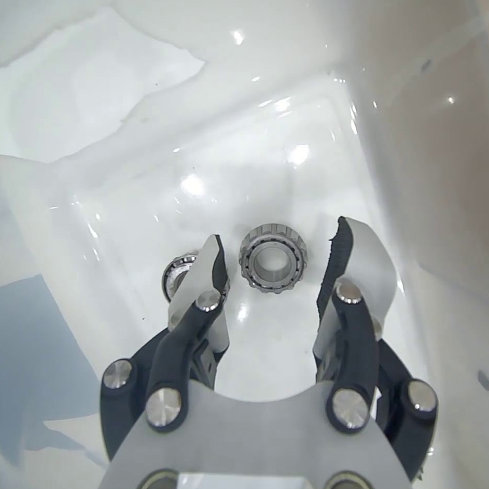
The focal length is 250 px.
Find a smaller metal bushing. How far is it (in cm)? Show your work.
Position in the image: (273, 252)
Edge pixels: (273, 223), (273, 292)
Size in pixels = 292 − 223 = 69 px
Real size ≈ 3.8 cm
Distance from the camera = focal length × real size / size in pixels = 250 × 3.8 / 69 = 13.8 cm
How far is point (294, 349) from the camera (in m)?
0.160
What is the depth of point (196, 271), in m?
0.101
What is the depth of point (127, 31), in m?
0.122
